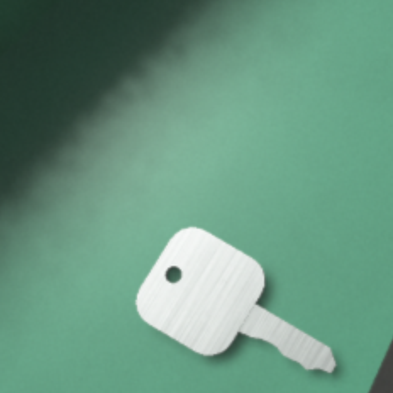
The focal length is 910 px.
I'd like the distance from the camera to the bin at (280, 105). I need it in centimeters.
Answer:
~21.7 centimeters
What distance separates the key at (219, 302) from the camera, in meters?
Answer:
~0.208 meters
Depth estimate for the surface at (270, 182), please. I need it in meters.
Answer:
~0.214 meters
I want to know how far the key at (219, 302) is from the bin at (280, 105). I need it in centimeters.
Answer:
~4.9 centimeters
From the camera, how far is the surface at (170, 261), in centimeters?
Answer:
~21.2 centimeters
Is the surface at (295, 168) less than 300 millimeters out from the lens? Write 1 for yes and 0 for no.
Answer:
1
